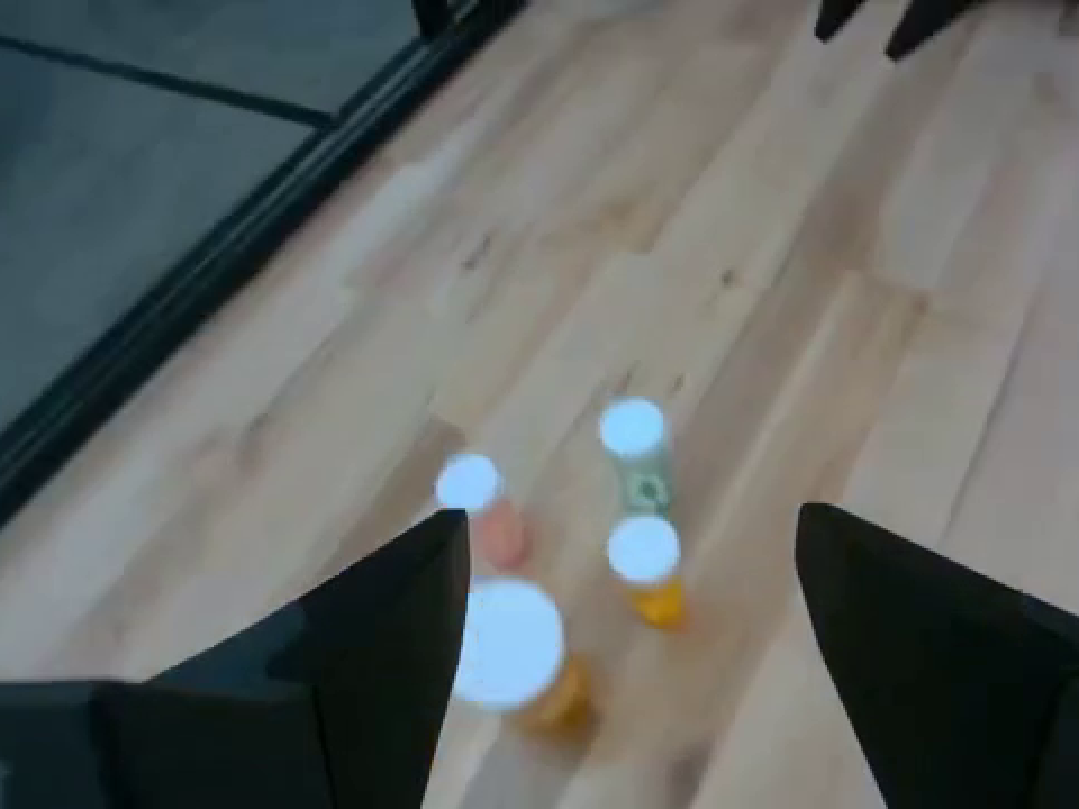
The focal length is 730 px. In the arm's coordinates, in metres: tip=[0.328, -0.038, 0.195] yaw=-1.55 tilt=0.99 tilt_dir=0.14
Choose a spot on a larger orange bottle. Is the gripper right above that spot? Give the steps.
Larger orange bottle: at (513, 648)
Spot straight below the gripper: (683, 779)
Error right in the image ≈ -0.052 m
Error up in the image ≈ 0.032 m
Image right, in the arm's axes = (cos(yaw), sin(yaw)) = (cos(-1.55), sin(-1.55)) = (0.021, -1.000)
Image up, in the arm's axes = (-sin(yaw), cos(yaw)) = (1.000, 0.021)
Move = error right × image right + error up × image up = -0.052 × (0.021, -1.000) + 0.032 × (1.000, 0.021) = (0.031, 0.053) m
Goal = tip + move = (0.328, -0.038) + (0.031, 0.053) = (0.359, 0.015) m
Distance to move = √(0.031² + 0.053²) = 0.061 m
Lined up (within 0.02 m)? 0.061 ≥ 0.02, so no
